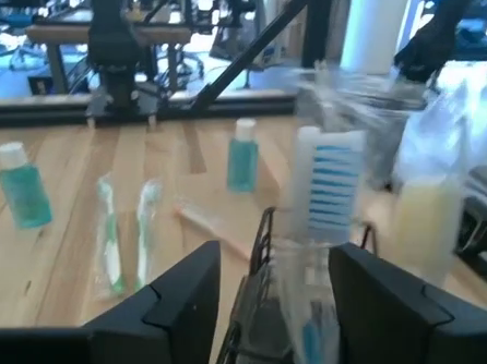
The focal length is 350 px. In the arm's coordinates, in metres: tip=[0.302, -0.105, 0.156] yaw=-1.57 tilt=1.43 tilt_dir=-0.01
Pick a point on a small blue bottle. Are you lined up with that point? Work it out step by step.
Small blue bottle: pixel (20, 178)
Spot straight below the gripper: below the picture
Gap right in the picture ≈ -0.236 m
Gap up in the picture ≈ 0.230 m
Picture right, in the arm's axes = (cos(yaw), sin(yaw)) = (cos(-1.57), sin(-1.57)) = (0.001, -1.000)
Picture up, in the arm's axes = (-sin(yaw), cos(yaw)) = (1.000, 0.001)
Move = gap right × picture right + gap up × picture up = -0.236 × (0.001, -1.000) + 0.230 × (1.000, 0.001) = (0.230, 0.236) m
Goal = tip + move = (0.302, -0.105) + (0.230, 0.236) = (0.532, 0.131) m
Length of the move = √(0.230² + 0.236²) = 0.330 m
Lined up (within 0.02 m)? 0.330 ≥ 0.02, so no
